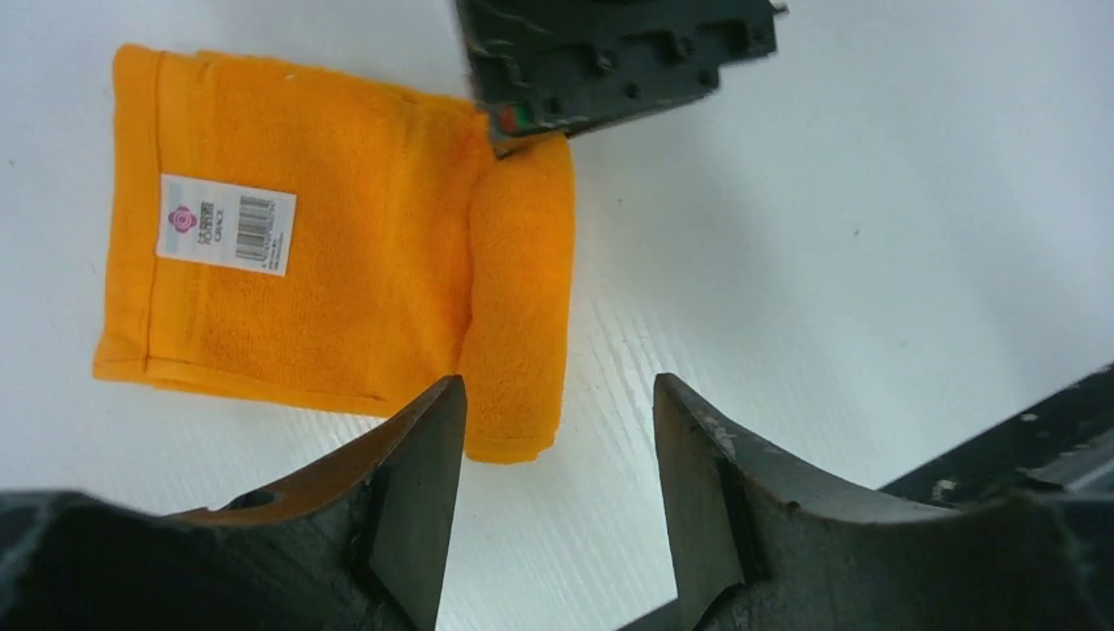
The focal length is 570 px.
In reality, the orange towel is 6.8 inches wide.
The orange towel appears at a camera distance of 8.4 inches.
